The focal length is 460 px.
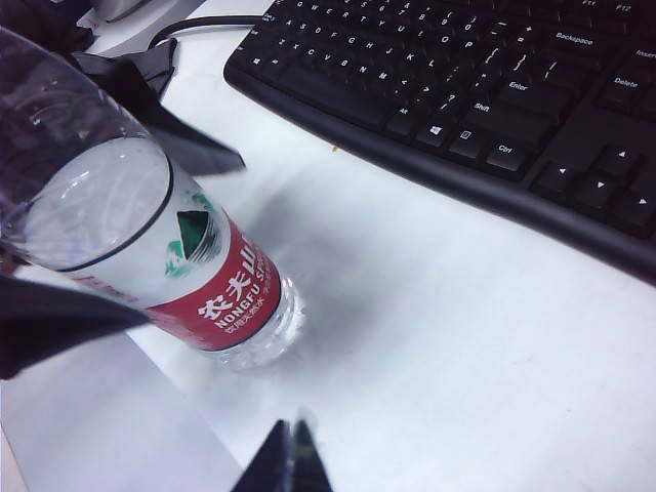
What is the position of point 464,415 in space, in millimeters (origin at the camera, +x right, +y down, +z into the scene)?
(59, 78, 212)

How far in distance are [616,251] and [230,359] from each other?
185 millimetres

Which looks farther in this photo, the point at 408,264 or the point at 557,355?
the point at 408,264

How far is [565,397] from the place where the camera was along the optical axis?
0.20m

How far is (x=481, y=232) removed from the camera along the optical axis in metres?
0.26

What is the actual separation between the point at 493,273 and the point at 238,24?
0.34 metres

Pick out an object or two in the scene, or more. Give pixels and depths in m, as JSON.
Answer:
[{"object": "bottle", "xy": [220, 296], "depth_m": 0.194}]

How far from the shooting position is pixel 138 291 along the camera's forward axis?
0.17 metres

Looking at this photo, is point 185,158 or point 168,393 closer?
point 185,158

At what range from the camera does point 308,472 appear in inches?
3.20

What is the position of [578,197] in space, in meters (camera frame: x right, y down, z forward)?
(0.111, -0.022, 0.213)

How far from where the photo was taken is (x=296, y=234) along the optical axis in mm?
291

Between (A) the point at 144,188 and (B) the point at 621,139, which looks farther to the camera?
(B) the point at 621,139

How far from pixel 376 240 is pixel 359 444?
11.3cm

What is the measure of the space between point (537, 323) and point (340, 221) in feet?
0.41

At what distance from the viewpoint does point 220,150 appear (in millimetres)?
229

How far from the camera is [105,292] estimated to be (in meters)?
0.17

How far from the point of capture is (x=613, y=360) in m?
0.20
